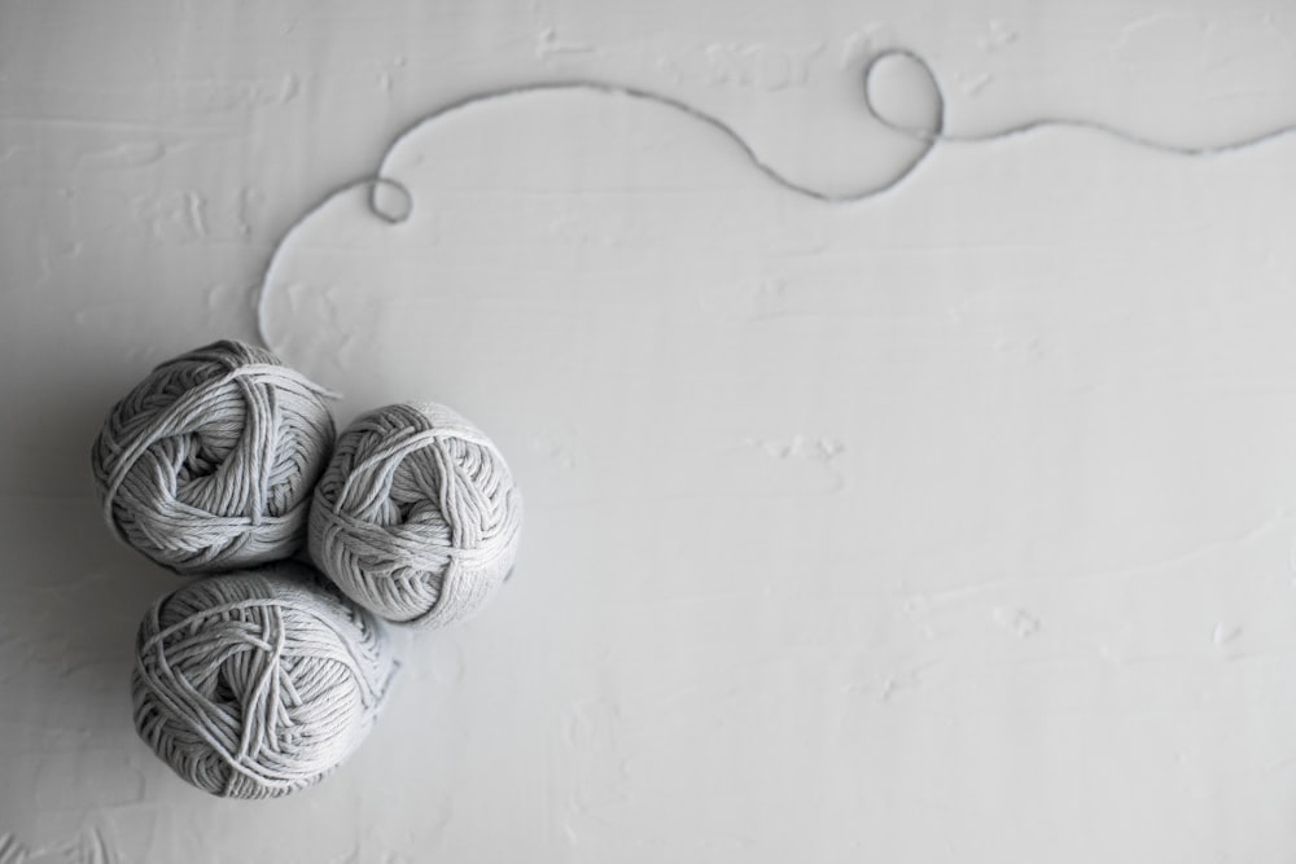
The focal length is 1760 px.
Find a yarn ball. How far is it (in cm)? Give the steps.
Pixel: (258, 679)
Opposite edges: (136, 702), (390, 656)
Size in pixels = √((390 - 136)² + (702 - 656)²) = 258 px
Real size ≈ 8.0 cm
Distance = focal length · real size / size in pixels = 1760 · 8.0 / 258 = 54.6 cm
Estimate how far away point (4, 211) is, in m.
0.631
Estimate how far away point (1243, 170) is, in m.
0.640
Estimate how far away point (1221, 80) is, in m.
0.647
